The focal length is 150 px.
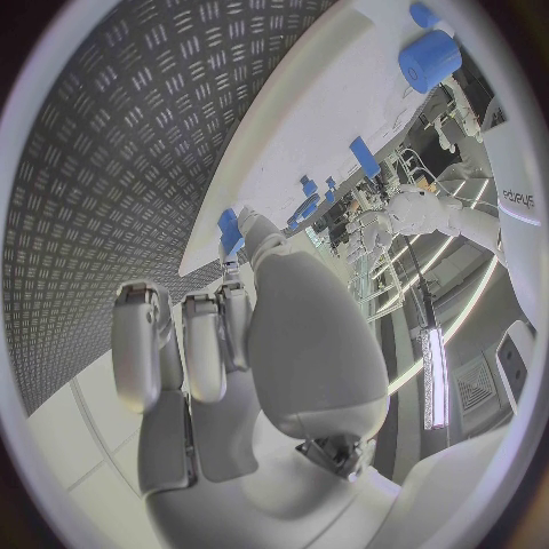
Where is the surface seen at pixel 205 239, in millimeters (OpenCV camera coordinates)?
(-62, -27, 139)

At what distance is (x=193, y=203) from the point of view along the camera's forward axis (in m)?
0.096

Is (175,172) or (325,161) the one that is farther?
(325,161)

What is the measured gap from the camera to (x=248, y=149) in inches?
2.81

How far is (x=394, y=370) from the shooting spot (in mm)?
1981

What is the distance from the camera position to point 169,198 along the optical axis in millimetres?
76

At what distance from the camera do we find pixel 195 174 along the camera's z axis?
77mm

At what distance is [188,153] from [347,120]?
0.110 m

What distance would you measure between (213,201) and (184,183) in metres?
0.026

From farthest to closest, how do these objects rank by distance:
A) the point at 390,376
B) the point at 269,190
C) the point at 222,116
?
1. the point at 390,376
2. the point at 269,190
3. the point at 222,116

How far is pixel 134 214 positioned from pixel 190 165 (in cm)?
3.8

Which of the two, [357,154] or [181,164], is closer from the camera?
[181,164]

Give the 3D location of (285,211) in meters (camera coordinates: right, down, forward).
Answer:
(0.025, -0.080, 0.236)

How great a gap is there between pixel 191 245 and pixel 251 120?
0.100 metres

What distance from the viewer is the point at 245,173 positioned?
7.8 centimetres

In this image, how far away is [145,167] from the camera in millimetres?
50

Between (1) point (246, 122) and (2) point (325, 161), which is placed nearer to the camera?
(1) point (246, 122)

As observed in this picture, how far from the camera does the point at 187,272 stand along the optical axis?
17.0cm

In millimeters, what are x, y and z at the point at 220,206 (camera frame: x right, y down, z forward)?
(-38, -42, 112)

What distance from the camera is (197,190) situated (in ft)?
0.290

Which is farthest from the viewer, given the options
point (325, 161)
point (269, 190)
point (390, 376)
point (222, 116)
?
point (390, 376)

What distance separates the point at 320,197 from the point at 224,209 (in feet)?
0.956

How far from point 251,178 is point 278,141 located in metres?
0.024
